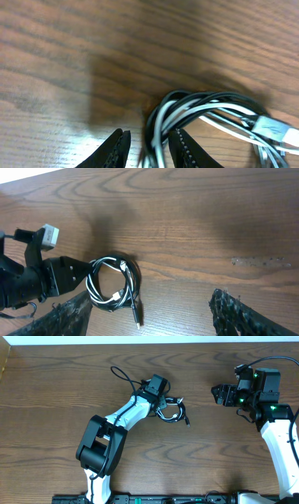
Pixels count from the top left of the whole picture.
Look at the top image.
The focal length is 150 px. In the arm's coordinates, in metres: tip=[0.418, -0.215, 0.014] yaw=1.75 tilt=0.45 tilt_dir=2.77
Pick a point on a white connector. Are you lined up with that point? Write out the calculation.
White connector: pixel (273, 129)
Where the gripper would land: (143, 128)
Error right in the image ≈ 0.093 m
Error up in the image ≈ -0.001 m
Image right, in the arm's axes = (cos(yaw), sin(yaw)) = (cos(1.75), sin(1.75)) = (-0.178, 0.984)
Image up, in the arm's axes = (-sin(yaw), cos(yaw)) = (-0.984, -0.178)
Move = error right * image right + error up * image up = 0.093 * (-0.178, 0.984) + (-0.001) * (-0.984, -0.178) = (-0.016, 0.092) m
Target = tip + move = (0.418, -0.215) + (-0.016, 0.092) = (0.402, -0.123) m
Length of the move = sqrt((-0.016)^2 + 0.092^2) = 0.093 m
Lined up (within 0.02 m)? 0.093 >= 0.02, so no
